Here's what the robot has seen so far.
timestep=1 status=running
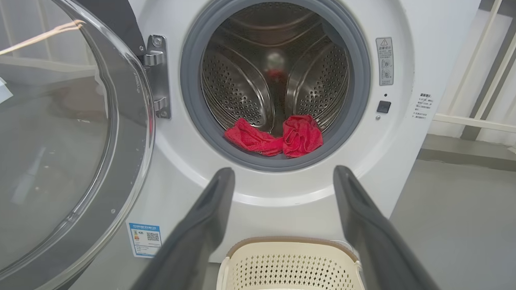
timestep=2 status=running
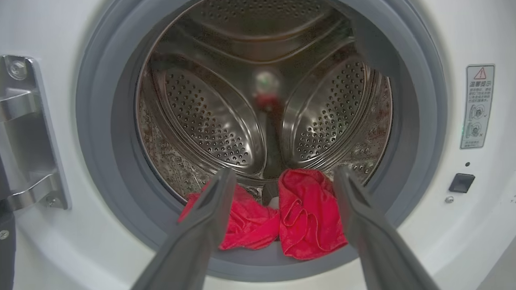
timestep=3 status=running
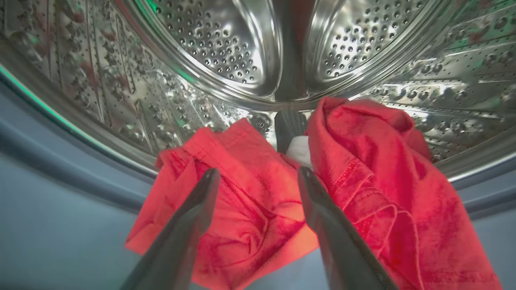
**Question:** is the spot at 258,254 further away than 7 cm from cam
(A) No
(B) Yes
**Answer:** B

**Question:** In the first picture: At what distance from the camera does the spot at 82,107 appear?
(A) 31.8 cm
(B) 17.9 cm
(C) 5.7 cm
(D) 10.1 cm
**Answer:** A

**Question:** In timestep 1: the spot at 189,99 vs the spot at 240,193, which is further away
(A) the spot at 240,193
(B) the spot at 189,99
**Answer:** A

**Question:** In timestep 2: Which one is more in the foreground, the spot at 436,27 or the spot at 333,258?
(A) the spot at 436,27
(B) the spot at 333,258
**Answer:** A

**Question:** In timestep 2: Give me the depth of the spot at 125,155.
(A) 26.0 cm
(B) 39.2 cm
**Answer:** A

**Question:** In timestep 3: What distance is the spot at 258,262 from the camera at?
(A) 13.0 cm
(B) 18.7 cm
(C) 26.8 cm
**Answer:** A

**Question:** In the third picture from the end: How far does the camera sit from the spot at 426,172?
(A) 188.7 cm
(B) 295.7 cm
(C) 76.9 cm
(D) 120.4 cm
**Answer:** D

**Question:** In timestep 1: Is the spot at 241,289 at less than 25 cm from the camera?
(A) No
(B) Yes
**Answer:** A

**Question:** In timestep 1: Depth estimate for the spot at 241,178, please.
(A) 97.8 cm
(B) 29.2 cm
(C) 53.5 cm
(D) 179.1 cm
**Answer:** C

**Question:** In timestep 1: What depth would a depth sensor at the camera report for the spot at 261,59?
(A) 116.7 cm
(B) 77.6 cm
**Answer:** B

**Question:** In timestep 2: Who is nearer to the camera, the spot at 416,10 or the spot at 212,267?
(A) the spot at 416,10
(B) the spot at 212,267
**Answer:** A

